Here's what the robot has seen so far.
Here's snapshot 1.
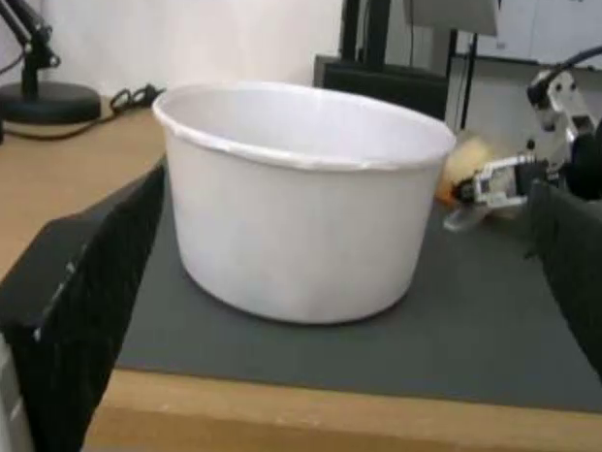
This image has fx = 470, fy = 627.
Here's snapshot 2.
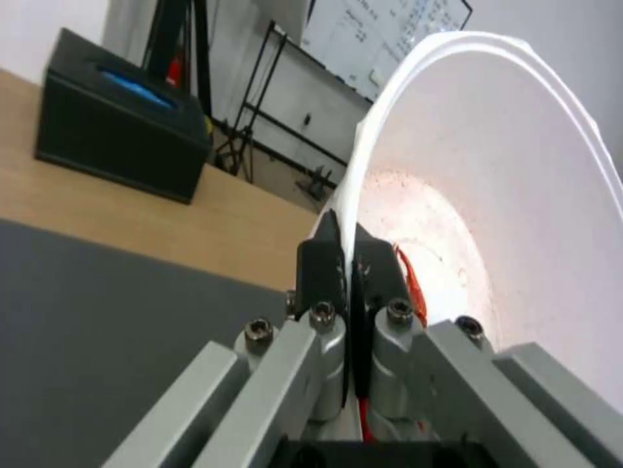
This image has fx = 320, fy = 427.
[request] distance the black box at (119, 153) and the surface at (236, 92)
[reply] 251.2cm.
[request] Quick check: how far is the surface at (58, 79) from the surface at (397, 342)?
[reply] 43.5cm.
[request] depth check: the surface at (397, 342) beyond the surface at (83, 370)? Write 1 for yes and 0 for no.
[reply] 0
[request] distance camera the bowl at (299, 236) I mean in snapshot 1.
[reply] 27.9cm.
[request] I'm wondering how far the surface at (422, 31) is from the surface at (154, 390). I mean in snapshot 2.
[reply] 310.8cm.
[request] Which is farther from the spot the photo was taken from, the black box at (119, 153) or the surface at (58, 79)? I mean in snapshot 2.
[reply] The black box at (119, 153).
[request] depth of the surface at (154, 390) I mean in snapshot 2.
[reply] 29.8cm.
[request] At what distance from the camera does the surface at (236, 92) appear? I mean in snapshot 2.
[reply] 274.4cm.
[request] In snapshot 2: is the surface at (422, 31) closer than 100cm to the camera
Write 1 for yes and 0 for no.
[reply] 0
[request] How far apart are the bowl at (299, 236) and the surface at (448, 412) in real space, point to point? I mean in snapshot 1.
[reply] 11.2cm.
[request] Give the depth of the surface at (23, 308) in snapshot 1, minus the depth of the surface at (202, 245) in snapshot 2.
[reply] -38.3cm.
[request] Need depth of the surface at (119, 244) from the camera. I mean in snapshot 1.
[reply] 10.6cm.
